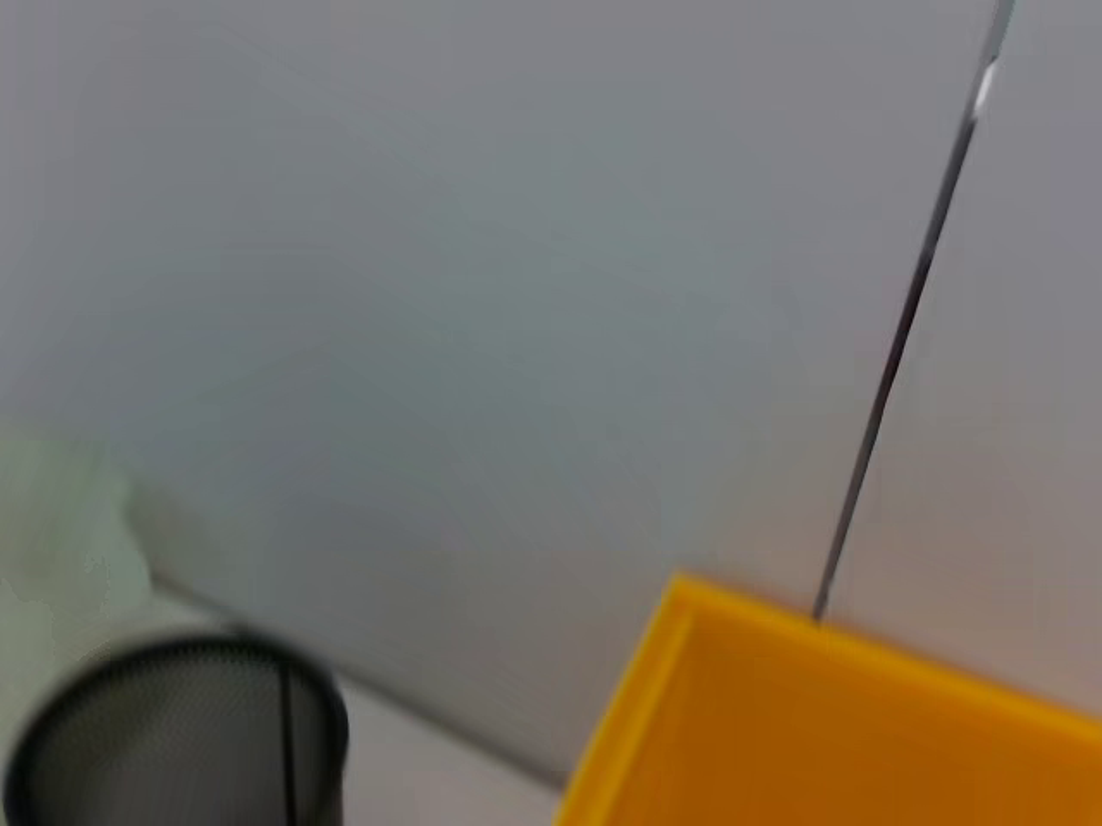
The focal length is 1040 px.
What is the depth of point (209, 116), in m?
0.33
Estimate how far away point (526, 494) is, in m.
0.34
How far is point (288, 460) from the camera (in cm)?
38.6
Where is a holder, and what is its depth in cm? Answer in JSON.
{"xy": [174, 732], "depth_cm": 29.4}
